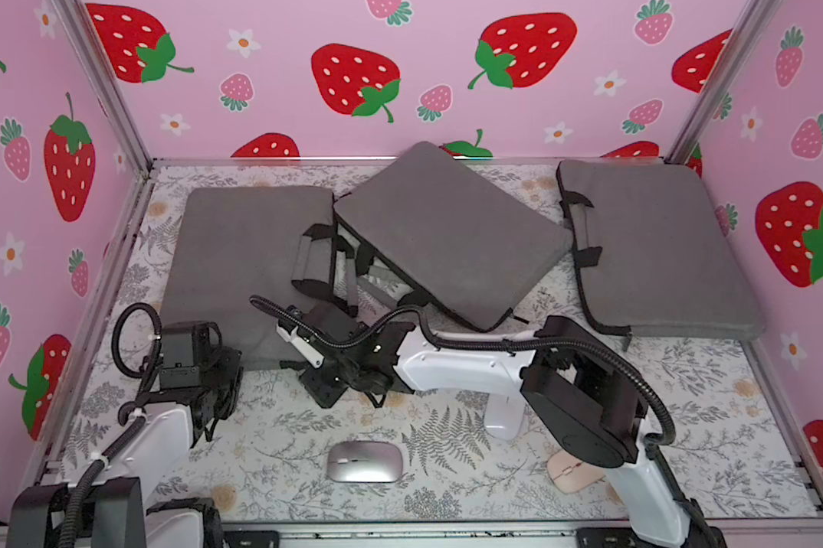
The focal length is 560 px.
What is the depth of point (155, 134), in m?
1.204
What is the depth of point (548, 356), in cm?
55.9
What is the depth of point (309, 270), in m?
1.021
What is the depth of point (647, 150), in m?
1.273
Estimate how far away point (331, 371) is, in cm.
77.6
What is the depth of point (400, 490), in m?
0.817
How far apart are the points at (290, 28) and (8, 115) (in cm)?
47.8
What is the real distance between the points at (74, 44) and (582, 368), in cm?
98.4
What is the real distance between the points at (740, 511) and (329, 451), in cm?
59.4
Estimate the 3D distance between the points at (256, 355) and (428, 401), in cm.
29.1
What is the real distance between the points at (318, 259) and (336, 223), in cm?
10.2
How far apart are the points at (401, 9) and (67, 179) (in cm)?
66.5
